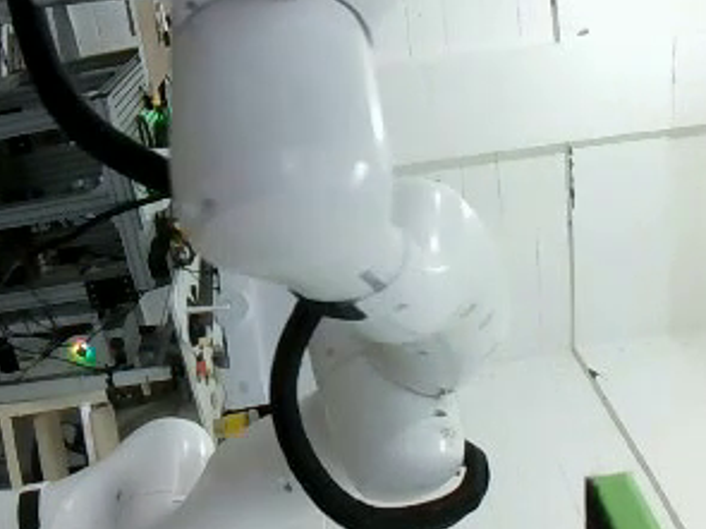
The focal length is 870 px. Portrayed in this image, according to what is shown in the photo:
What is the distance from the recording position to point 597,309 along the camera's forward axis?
15.447ft

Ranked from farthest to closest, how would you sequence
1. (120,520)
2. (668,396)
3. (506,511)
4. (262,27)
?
(668,396), (506,511), (120,520), (262,27)

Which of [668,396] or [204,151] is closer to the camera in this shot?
[204,151]

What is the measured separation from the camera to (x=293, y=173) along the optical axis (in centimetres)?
35.2

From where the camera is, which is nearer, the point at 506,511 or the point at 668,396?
the point at 506,511

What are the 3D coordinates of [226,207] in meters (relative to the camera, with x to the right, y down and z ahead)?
(-0.052, -0.024, 0.354)

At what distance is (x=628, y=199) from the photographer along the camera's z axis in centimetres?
441.7

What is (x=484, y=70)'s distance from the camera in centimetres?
406.2

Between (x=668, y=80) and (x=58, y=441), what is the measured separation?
3301 mm

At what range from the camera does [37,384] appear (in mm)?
2798

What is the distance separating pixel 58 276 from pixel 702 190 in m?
3.34

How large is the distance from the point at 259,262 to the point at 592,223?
14.120ft

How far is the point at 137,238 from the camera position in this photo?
8.375 ft

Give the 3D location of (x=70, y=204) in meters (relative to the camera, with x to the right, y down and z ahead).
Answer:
(-0.819, -0.176, 2.435)

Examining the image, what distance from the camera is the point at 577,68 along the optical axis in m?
4.09

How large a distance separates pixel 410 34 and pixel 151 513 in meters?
3.43

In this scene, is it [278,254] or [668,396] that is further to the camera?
[668,396]

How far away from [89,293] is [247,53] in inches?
98.68

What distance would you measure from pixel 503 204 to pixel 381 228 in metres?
4.08

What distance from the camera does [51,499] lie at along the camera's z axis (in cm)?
86.9

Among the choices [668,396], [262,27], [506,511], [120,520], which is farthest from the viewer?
[668,396]

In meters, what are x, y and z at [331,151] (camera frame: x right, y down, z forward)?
(-0.009, -0.046, 0.357)

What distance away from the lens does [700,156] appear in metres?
4.33
